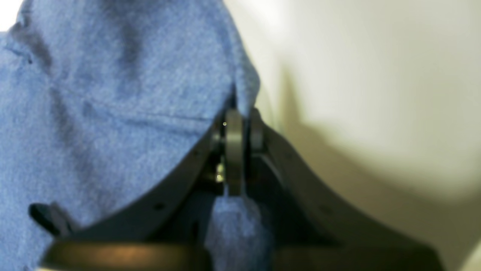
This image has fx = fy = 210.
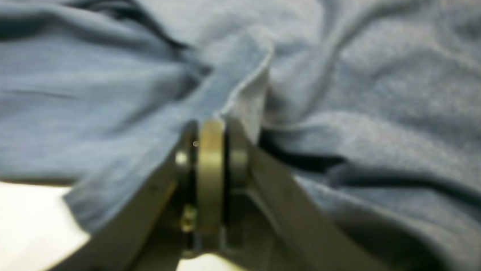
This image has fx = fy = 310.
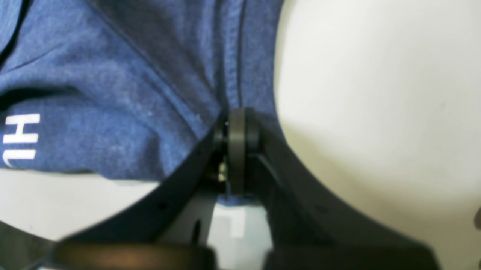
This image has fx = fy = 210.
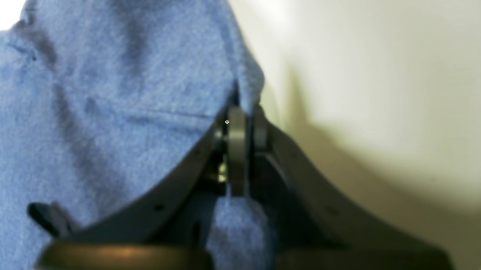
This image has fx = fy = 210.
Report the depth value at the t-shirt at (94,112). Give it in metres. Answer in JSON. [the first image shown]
{"answer_m": 0.151}
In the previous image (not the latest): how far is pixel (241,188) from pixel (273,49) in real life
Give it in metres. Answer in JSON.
{"answer_m": 0.080}
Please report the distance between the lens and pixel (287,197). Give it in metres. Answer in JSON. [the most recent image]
{"answer_m": 0.070}
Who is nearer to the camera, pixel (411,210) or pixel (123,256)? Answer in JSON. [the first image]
{"answer": "pixel (123,256)"}
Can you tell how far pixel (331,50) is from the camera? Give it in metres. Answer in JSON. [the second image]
{"answer_m": 0.212}
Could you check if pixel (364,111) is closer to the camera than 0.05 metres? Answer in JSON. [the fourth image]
{"answer": false}
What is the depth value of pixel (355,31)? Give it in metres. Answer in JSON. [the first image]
{"answer_m": 0.107}
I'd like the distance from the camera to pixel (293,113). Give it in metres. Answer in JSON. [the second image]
{"answer_m": 0.192}
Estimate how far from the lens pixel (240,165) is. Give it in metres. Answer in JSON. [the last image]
{"answer_m": 0.091}
